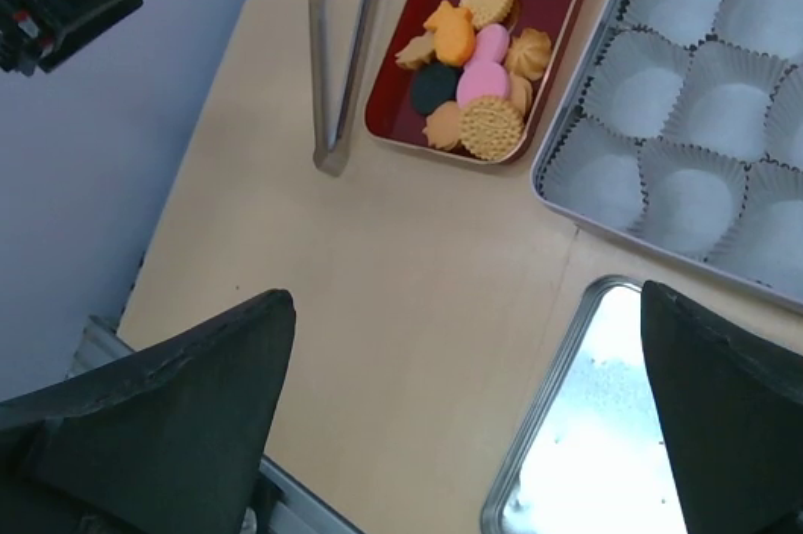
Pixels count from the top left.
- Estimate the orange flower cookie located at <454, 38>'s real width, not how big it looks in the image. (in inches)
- About 1.2 in, judging by the image.
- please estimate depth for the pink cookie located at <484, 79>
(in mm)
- About 430 mm from the camera.
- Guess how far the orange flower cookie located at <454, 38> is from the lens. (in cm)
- Maybe 45.7 cm.
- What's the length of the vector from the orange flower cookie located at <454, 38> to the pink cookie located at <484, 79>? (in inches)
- About 2.0 in, straight-line.
